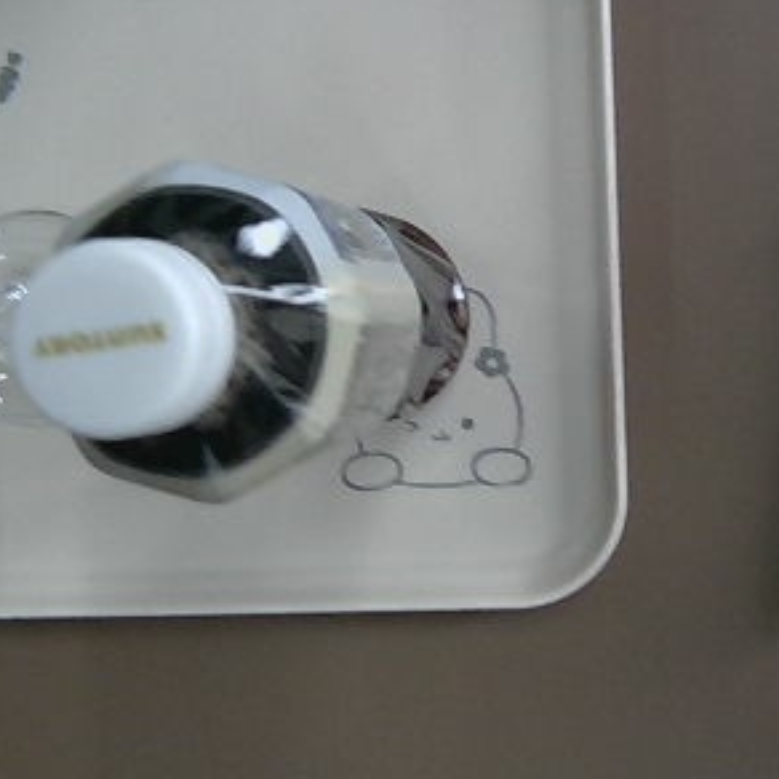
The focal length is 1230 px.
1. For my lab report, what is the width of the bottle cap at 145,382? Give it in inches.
Around 1.5 in, I'd say.
